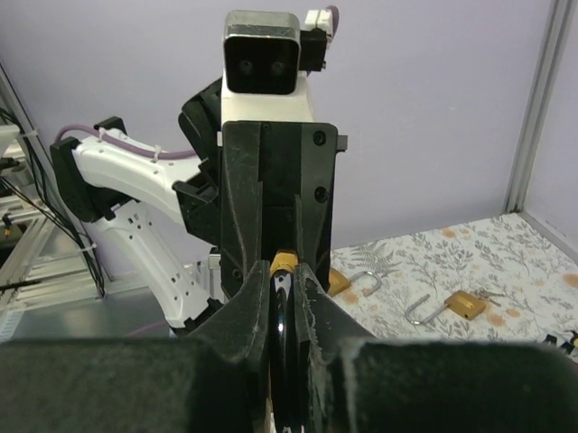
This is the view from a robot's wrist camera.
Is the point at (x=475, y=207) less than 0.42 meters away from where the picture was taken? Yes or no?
no
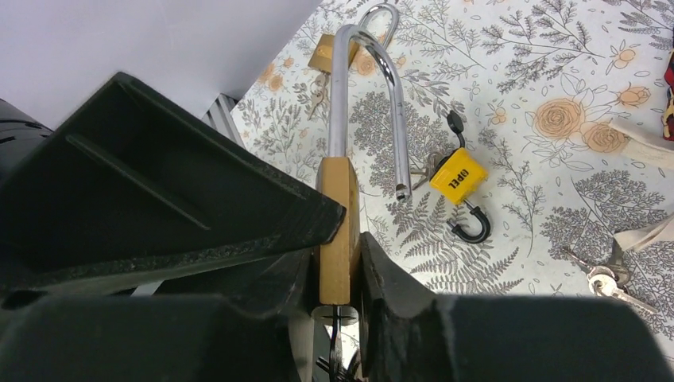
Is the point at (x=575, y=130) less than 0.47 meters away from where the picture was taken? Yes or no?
yes
